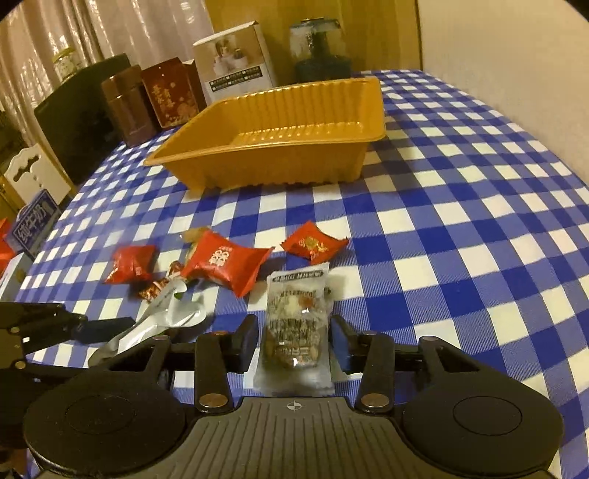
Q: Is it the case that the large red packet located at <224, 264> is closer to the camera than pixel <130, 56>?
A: yes
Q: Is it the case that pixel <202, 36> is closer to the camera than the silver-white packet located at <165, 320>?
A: no
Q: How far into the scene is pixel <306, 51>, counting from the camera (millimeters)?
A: I'd estimate 448 mm.
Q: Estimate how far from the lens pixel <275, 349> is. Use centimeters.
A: Somewhere near 13.2 cm.
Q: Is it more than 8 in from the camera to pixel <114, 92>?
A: yes
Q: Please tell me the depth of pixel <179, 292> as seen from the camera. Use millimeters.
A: Pixel <179, 292> sits about 199 mm away.
